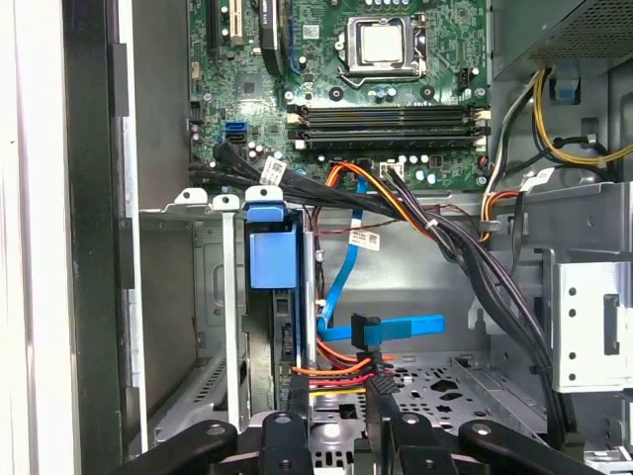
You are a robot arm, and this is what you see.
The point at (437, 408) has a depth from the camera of 10.4 inches.
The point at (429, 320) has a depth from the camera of 7.2 inches.
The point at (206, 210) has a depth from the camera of 7.9 inches.
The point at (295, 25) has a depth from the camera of 12.8 inches.
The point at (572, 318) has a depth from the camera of 7.2 inches.
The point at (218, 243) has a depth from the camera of 13.4 inches.
